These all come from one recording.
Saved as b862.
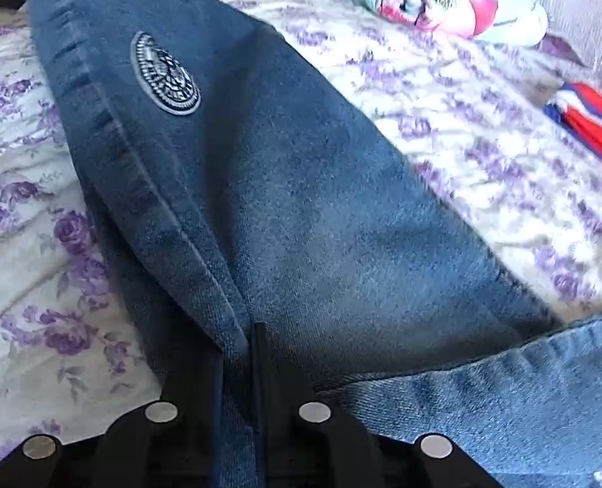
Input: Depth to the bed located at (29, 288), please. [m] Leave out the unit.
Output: 0.127
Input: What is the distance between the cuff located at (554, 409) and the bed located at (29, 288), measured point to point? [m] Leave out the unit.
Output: 0.212
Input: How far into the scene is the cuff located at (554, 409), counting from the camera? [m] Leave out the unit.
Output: 0.122
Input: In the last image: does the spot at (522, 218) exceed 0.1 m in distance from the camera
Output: yes
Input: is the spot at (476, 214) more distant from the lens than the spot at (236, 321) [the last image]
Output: yes
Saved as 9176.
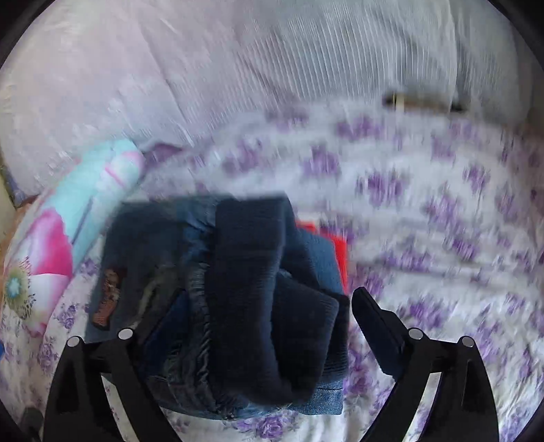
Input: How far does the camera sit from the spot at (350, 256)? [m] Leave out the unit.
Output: 0.207
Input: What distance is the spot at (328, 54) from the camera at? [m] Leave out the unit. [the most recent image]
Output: 0.211
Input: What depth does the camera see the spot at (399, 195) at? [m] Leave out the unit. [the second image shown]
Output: 0.212
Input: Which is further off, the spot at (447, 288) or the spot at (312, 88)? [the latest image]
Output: spot at (312, 88)
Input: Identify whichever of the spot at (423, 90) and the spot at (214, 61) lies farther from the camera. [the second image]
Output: spot at (214, 61)
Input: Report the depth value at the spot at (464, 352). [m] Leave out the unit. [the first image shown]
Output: 0.139
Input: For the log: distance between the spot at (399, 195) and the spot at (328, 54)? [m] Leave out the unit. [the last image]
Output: 0.204
